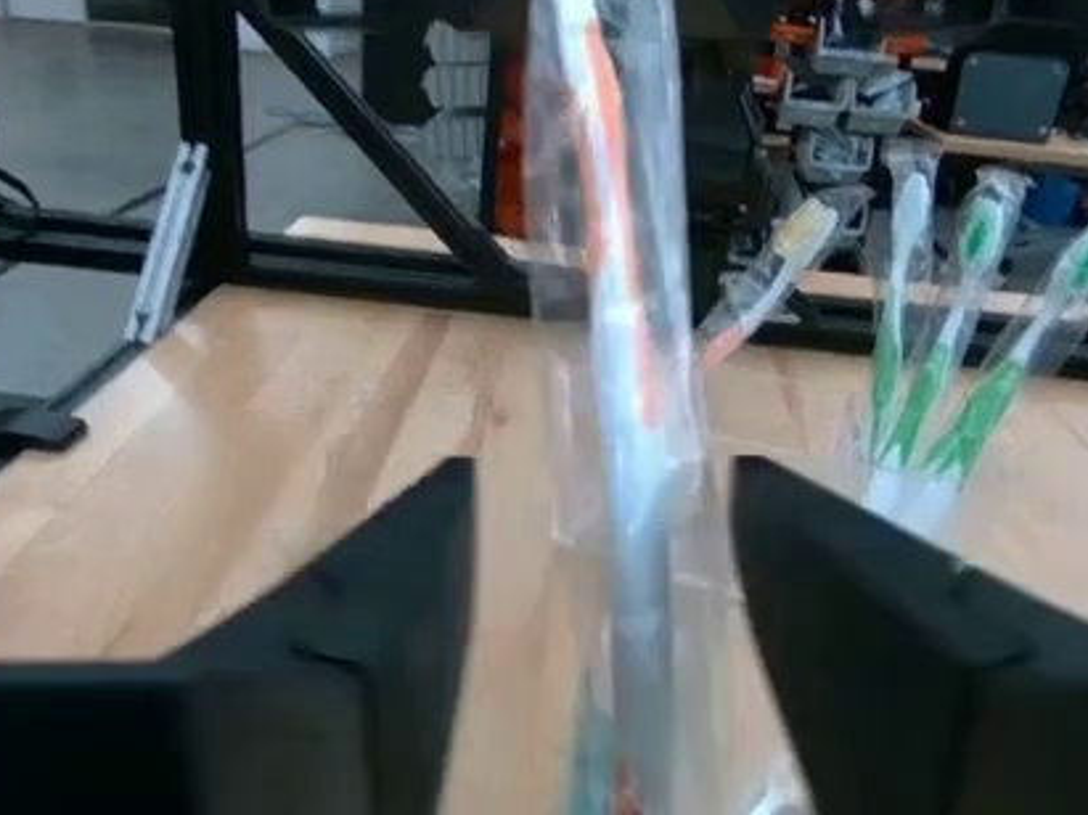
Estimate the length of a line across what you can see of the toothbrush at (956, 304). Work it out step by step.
Actual size: about 11.9 cm
Endpoints: (895, 467), (998, 197)
Apparent size = sqrt((998 - 895)^2 + (467 - 197)^2) = 289 px
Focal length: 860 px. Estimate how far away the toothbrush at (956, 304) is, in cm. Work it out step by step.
Depth = focal length * actual size / apparent size = 860 * 11.9 / 289 = 35.4 cm
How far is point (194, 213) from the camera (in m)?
0.60
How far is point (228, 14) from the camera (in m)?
0.57
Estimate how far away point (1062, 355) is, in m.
0.62
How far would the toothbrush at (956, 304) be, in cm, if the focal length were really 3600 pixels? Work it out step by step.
Depth = focal length * actual size / apparent size = 3600 * 11.9 / 289 = 148.2 cm
